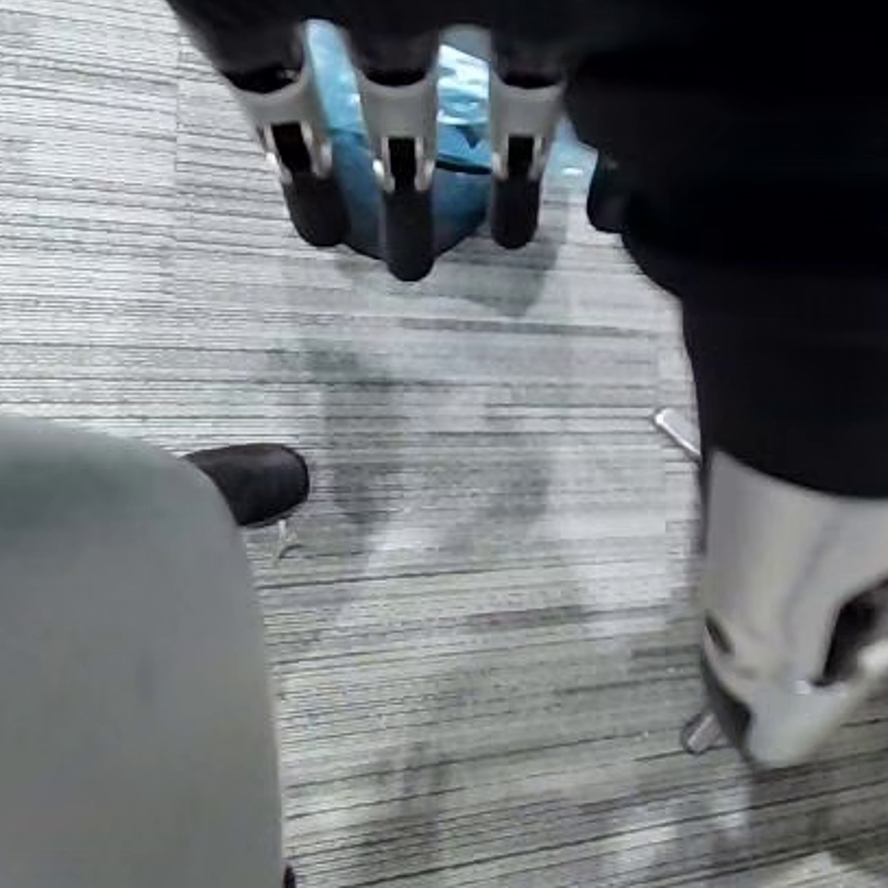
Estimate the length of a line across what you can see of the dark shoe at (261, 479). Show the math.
Physical size ≈ 7.2 cm
Edges: (234, 446), (289, 514)
Apparent size = √((289 − 234)² + (514 − 446)²) = 87 px
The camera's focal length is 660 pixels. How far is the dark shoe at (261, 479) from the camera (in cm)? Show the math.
Depth = focal length × physical size / apparent size = 660 × 7.2 / 87 = 54.6 cm
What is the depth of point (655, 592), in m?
0.664
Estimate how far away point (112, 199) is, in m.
0.553
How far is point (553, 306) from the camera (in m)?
0.666
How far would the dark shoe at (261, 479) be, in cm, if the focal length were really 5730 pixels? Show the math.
Depth = focal length × physical size / apparent size = 5730 × 7.2 / 87 = 474.2 cm
